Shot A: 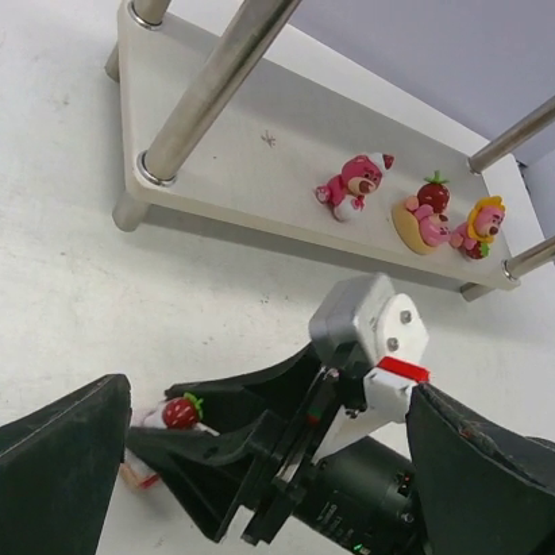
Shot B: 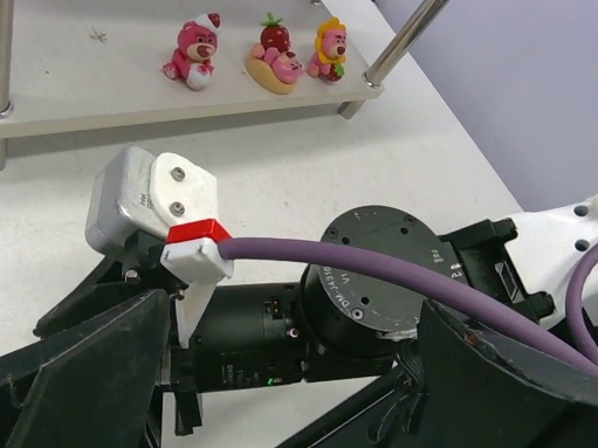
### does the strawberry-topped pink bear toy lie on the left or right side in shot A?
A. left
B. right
B

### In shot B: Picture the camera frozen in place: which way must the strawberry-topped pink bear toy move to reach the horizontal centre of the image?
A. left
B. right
B

